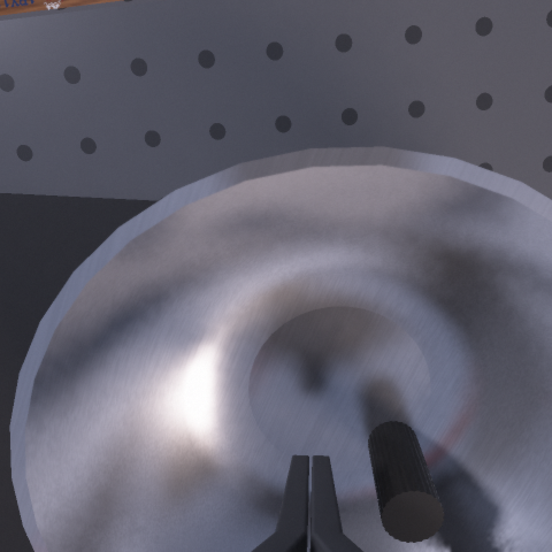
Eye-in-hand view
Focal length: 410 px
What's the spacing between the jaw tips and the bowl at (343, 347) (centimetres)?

3.8 cm

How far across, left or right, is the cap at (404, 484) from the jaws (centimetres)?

2.3 cm right

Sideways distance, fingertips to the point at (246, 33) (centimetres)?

1.7 cm left

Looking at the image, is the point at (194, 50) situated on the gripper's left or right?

left

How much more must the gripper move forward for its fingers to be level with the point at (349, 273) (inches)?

1.1 in

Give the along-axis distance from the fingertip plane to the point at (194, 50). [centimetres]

3.4 cm

